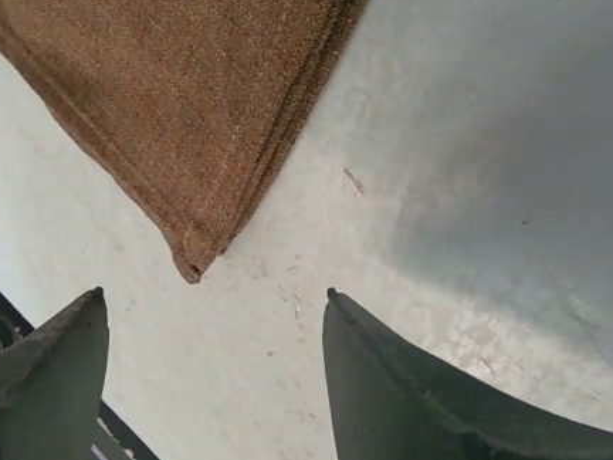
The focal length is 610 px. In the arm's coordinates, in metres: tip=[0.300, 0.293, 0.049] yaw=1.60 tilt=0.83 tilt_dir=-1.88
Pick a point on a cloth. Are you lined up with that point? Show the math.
Cloth: at (168, 3)
Going straight down, the gripper lands at: (308, 238)
Offset right in the image ≈ -0.050 m
Offset up in the image ≈ 0.053 m
Image right, in the arm's axes = (cos(yaw), sin(yaw)) = (cos(1.60), sin(1.60)) = (-0.029, 1.000)
Image up, in the arm's axes = (-sin(yaw), cos(yaw)) = (-1.000, -0.029)
Move = offset right * image right + offset up * image up = -0.050 * (-0.029, 1.000) + 0.053 * (-1.000, -0.029) = (-0.052, -0.052) m
Target = tip + move = (0.300, 0.293) + (-0.052, -0.052) = (0.248, 0.241) m
Length of the move = sqrt((-0.052)^2 + (-0.052)^2) = 0.074 m
Lined up (within 0.02 m)? 0.074 >= 0.02, so no
